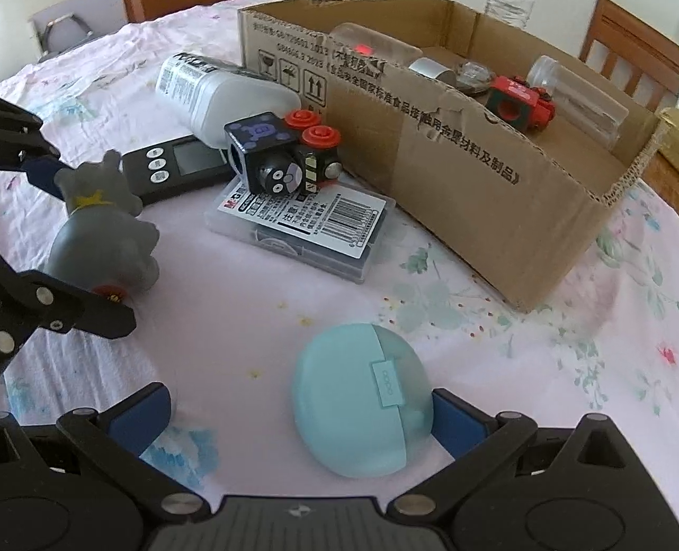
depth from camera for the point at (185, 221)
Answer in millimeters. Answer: 196 millimeters.
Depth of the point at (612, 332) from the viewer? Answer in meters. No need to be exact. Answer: 0.18 meters.
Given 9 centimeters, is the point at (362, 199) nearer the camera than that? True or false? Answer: False.
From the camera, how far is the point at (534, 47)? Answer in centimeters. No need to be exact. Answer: 29 centimeters.
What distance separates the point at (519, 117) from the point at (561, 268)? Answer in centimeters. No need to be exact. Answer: 17 centimeters.
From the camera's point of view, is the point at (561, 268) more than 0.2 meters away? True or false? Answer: False.
